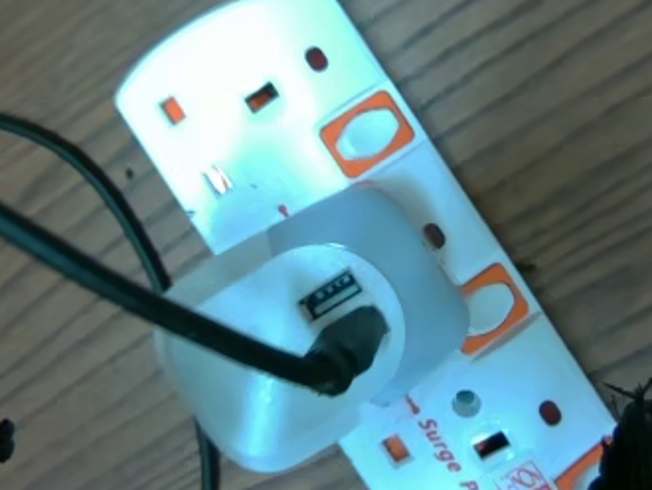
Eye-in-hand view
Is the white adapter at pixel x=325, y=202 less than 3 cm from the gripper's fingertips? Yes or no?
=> No
